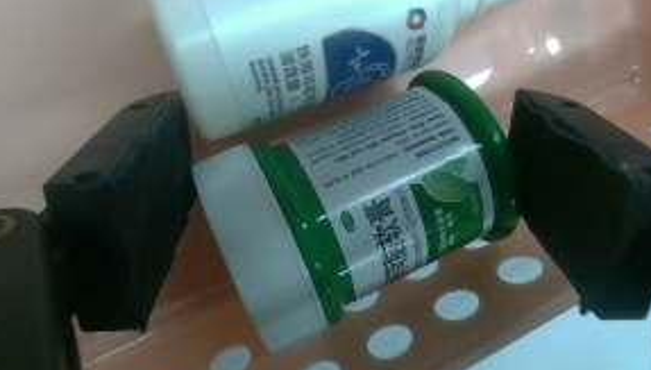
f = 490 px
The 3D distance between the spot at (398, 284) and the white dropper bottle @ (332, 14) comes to 60 mm.
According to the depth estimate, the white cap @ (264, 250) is 81 mm from the camera.
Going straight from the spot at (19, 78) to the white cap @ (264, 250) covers 62 mm.
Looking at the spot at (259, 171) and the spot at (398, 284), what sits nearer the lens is the spot at (259, 171).
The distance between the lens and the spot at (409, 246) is 89 mm.
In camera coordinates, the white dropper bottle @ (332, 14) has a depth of 80 mm.
